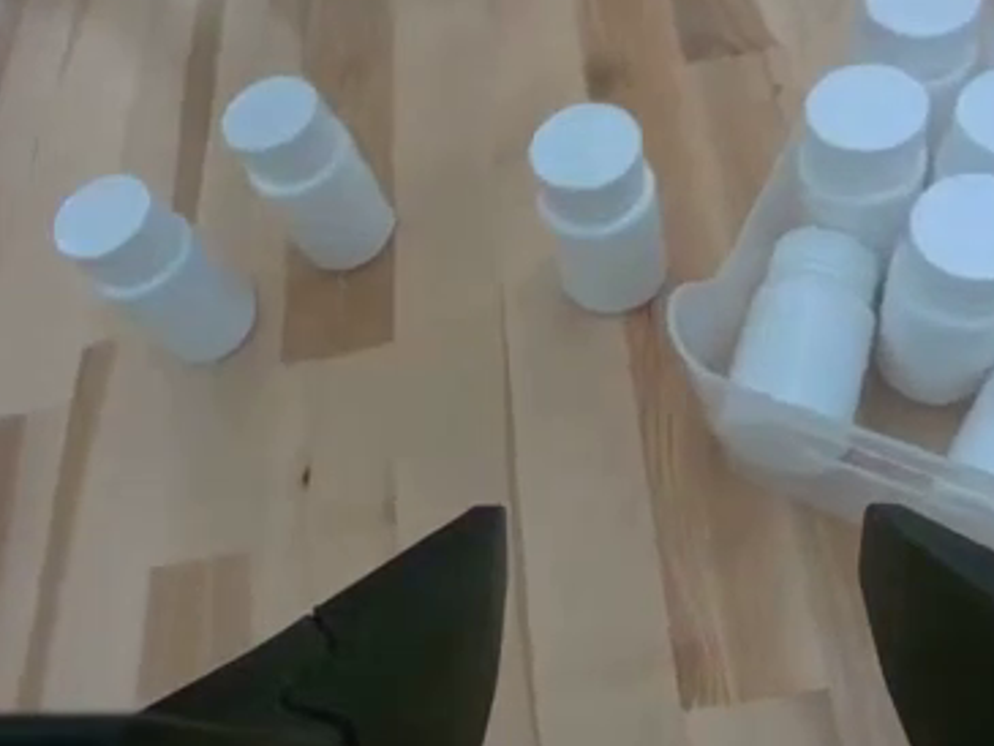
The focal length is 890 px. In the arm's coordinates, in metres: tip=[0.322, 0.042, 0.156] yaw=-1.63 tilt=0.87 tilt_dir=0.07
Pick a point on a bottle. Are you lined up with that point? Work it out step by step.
Bottle: at (123, 235)
Where the gripper would land if it went straight down: (723, 728)
Error right in the picture ≈ -0.186 m
Error up in the picture ≈ 0.145 m
Picture right, in the arm's axes = (cos(yaw), sin(yaw)) = (cos(-1.63), sin(-1.63)) = (-0.059, -0.998)
Picture up, in the arm's axes = (-sin(yaw), cos(yaw)) = (0.998, -0.059)
Move = error right × picture right + error up × picture up = -0.186 × (-0.059, -0.998) + 0.145 × (0.998, -0.059) = (0.156, 0.177) m
Goal = tip + move = (0.322, 0.042) + (0.156, 0.177) = (0.478, 0.219) m
Distance to move = √(0.156² + 0.177²) = 0.236 m
Lined up (within 0.02 m)? 0.236 ≥ 0.02, so no
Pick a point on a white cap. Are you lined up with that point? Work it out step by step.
White cap: at (867, 104)
Where the gripper would land if it went straight down: (723, 728)
Error right in the picture ≈ 0.053 m
Error up in the picture ≈ 0.163 m
Picture right, in the arm's axes = (cos(yaw), sin(yaw)) = (cos(-1.63), sin(-1.63)) = (-0.059, -0.998)
Picture up, in the arm's axes = (-sin(yaw), cos(yaw)) = (0.998, -0.059)
Move = error right × picture right + error up × picture up = 0.053 × (-0.059, -0.998) + 0.163 × (0.998, -0.059) = (0.160, -0.063) m
Goal = tip + move = (0.322, 0.042) + (0.160, -0.063) = (0.482, -0.021) m
Distance to move = √(0.160² + (-0.063)²) = 0.172 m
Lined up (within 0.02 m)? 0.172 ≥ 0.02, so no
